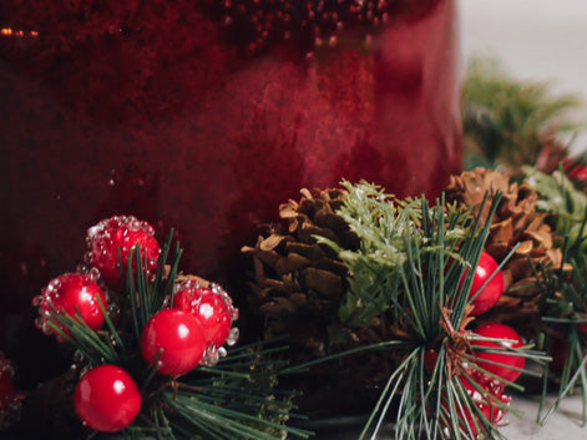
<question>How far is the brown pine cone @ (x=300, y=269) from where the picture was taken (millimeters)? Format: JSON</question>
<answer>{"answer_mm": 516}</answer>
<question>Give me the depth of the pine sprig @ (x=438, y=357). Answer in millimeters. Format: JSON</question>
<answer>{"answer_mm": 507}</answer>
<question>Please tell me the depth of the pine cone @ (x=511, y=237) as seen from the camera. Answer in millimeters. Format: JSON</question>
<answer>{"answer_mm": 529}</answer>
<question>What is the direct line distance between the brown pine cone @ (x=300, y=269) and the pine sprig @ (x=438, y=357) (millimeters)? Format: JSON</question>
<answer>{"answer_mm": 29}</answer>
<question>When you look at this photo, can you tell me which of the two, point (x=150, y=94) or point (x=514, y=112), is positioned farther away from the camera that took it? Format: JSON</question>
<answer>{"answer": "point (x=514, y=112)"}</answer>
